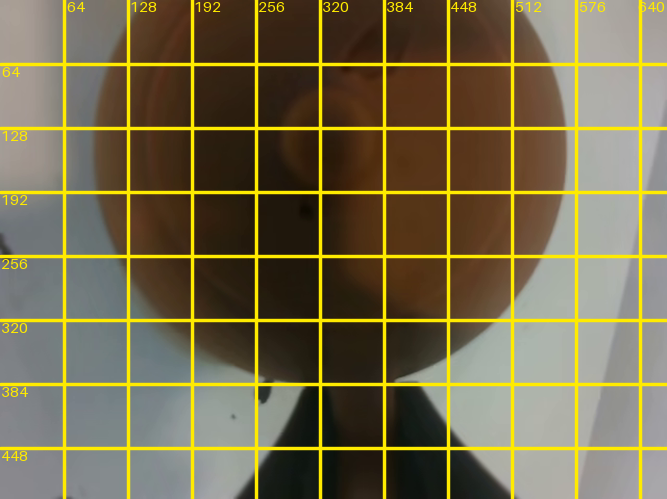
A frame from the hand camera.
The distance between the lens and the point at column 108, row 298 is 17.8 cm.
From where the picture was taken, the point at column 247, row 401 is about 22.6 cm away.
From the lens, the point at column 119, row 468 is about 20.1 cm away.
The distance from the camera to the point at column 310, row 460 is 8.9 cm.
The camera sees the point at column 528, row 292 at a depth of 32.6 cm.
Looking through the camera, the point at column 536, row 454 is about 40.9 cm away.
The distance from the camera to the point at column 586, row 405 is 43.4 cm.
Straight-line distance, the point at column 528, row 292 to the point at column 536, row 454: 14.0 cm.
